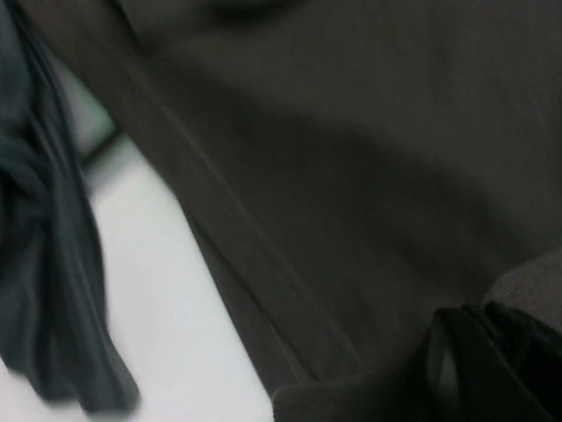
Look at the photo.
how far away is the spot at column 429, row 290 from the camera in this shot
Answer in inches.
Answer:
8.6
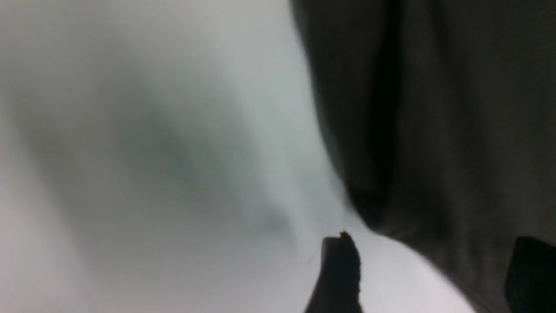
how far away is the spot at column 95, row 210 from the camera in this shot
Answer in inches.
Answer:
5.5
